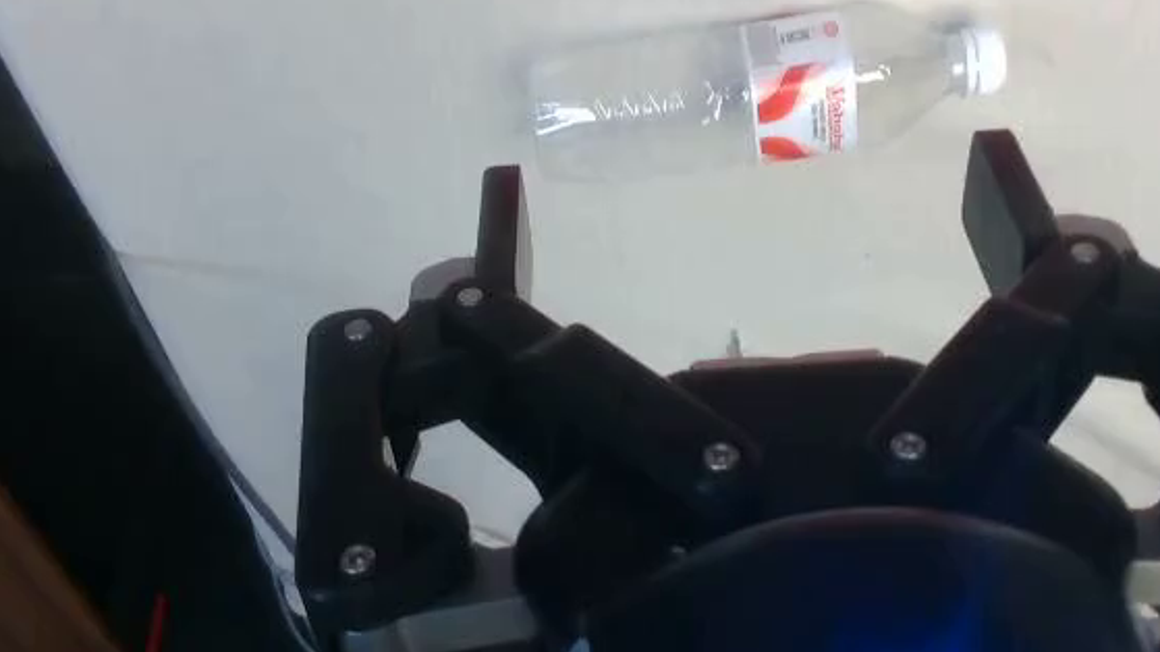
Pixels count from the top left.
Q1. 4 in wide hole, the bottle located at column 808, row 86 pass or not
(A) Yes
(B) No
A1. (A) Yes

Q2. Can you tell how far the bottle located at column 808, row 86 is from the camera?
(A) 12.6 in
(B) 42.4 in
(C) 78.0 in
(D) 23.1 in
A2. (D) 23.1 in

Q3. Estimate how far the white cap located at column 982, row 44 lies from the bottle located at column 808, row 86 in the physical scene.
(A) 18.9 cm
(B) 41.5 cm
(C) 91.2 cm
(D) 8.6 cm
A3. (D) 8.6 cm

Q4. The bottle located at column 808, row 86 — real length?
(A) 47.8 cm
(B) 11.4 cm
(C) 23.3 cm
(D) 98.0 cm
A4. (C) 23.3 cm

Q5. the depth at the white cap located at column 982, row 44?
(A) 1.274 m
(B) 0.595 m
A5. (B) 0.595 m

